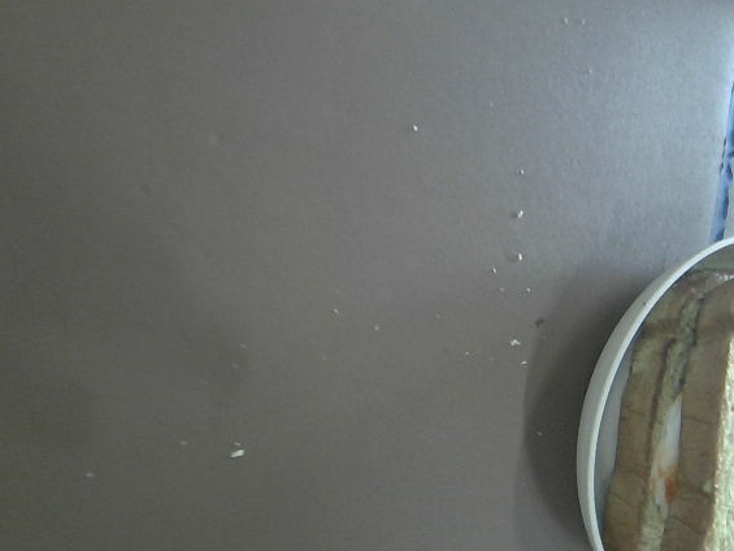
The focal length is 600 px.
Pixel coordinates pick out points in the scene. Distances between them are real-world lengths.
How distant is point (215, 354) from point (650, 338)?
0.649 ft

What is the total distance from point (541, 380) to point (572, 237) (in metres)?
0.067

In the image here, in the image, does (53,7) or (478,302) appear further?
(478,302)

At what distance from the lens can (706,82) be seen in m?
0.299

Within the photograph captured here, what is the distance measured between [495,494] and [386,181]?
5.86 inches

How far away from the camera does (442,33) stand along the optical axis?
0.239 m

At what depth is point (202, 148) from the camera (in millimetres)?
207

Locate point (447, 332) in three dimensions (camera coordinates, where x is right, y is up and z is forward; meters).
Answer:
(0.034, -0.024, 0.252)

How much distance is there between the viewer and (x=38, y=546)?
0.646ft

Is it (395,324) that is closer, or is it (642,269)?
(395,324)

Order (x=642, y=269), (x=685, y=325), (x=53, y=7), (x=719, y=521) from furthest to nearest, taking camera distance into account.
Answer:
(x=642, y=269) > (x=685, y=325) > (x=719, y=521) > (x=53, y=7)

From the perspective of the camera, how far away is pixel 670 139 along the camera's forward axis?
29.3cm

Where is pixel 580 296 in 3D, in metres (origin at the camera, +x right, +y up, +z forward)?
(0.099, -0.010, 0.279)

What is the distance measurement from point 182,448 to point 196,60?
5.23 inches

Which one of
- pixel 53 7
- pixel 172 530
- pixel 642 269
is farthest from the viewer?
pixel 642 269

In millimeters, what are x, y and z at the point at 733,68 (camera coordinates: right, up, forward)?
(188, 106, 306)

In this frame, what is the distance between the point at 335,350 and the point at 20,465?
0.111m

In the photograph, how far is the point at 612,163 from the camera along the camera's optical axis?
0.918 feet

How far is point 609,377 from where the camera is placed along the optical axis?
25.9 centimetres

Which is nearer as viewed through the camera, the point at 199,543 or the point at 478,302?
the point at 199,543

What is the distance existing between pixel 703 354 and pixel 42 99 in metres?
0.267

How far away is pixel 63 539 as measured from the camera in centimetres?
19.9

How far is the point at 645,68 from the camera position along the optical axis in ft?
0.926
